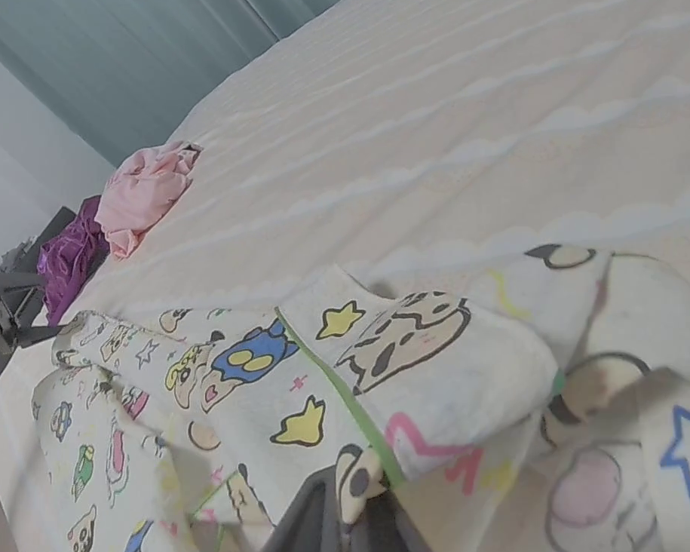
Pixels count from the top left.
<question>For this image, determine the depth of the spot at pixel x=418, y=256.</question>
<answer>approx. 192 mm</answer>
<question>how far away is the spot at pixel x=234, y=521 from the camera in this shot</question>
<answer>approx. 147 mm</answer>
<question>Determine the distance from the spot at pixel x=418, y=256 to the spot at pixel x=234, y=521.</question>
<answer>approx. 149 mm</answer>
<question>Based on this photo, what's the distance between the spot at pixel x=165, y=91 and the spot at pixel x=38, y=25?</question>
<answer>approx. 901 mm</answer>
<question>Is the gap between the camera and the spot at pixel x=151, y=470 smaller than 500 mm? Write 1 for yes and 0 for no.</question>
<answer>1</answer>
